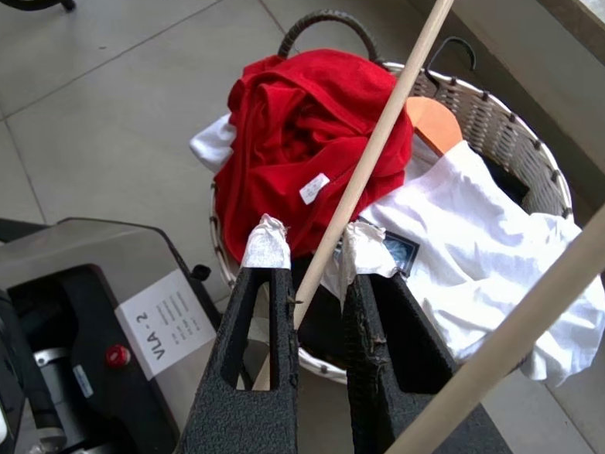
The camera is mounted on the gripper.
To land on the laundry basket at pixel x=498, y=135, should the paper label move up or down on screen?
1. up
2. down
1.
quick one: does the red garment at pixel x=305, y=98 move right or left to get to the paper label?
1. right
2. left
2.
In the photo, is the red button further right or further left than the red garment at pixel x=305, y=98?
1. right
2. left
2.
quick one: does the red button move right or left to get to the laundry basket at pixel x=498, y=135?
1. left
2. right
2.
Is the red button down or up from the laundry basket at pixel x=498, y=135 as it appears in the image?
1. down
2. up
1.
In this gripper camera view, is the paper label narrow enough to fit between fingers that open to 20 cm?
1. No
2. Yes
2.
Is the red button down or up from the red garment at pixel x=305, y=98, going by the image?
1. up
2. down
2.
